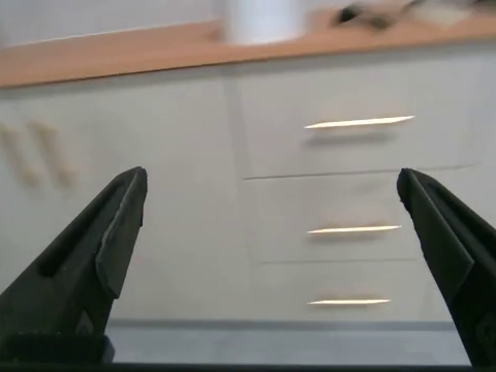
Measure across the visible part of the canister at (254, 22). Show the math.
Real size ~ 13.5 cm
Edge pixels: (224, 22), (305, 22)
Apparent size = 305 - 224 = 81 px
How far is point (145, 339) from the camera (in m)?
1.009
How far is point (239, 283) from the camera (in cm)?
85.4
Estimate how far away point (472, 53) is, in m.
0.513
